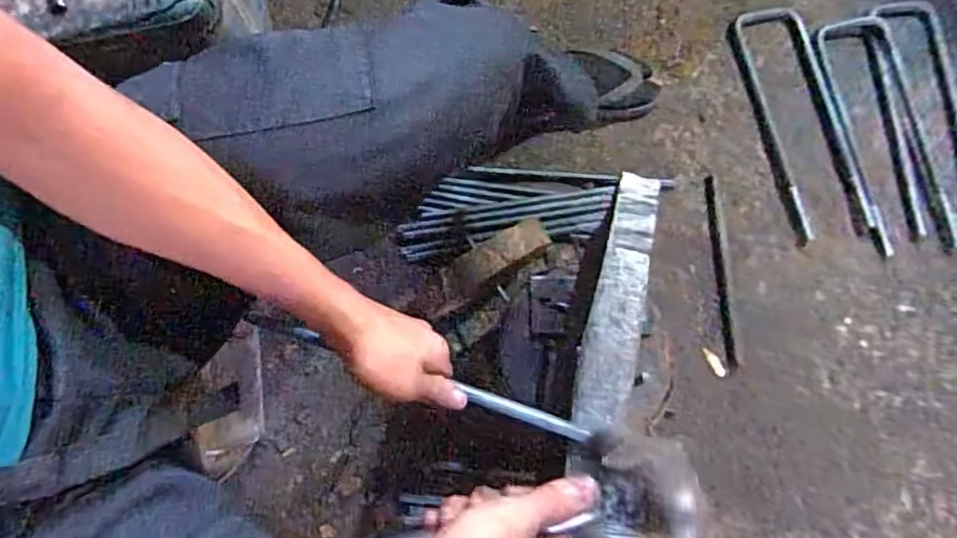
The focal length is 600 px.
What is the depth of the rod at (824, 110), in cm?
89.9
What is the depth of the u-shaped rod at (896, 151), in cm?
90.1
